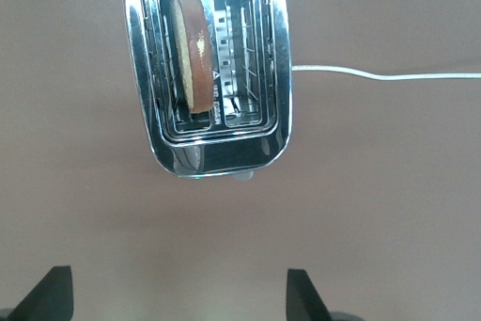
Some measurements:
**Question:** How big is the gap between the gripper tips and the bread at (191, 29)?
A. 20.1 centimeters
B. 35.5 centimeters
**Answer:** A

